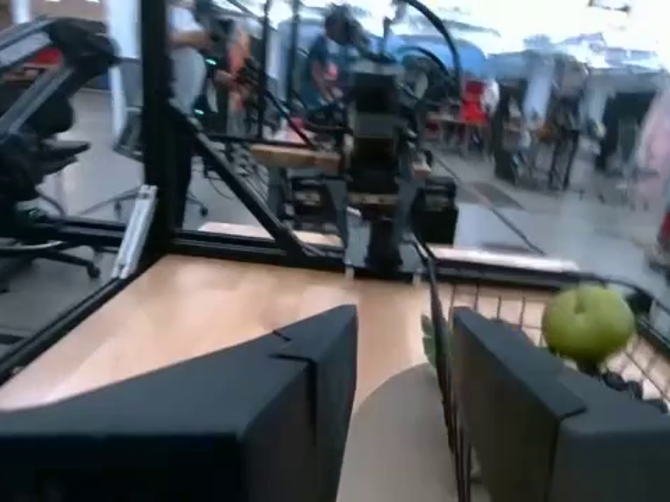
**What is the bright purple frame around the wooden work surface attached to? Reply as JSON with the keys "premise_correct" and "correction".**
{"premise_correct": false, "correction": "The frame around the wooden work surface is black, not bright purple."}

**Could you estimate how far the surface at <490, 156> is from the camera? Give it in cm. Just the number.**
412.0

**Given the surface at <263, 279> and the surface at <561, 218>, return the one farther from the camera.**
surface at <561, 218>

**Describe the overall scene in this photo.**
A light wooden work surface sits inside a black frame, with two dark gripper fingers reaching in from the bottom edge. On the right is a wire basket holding some things, and a black mechanical device stands at the far side of the surface. Behind it is a busy, blurry indoor workspace with chairs and people.

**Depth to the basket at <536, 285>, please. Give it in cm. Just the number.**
68.5

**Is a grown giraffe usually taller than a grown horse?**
Yes, a grown giraffe is usually much taller than a grown horse.

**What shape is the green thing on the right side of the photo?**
It is roughly round, like a ball or an apple.

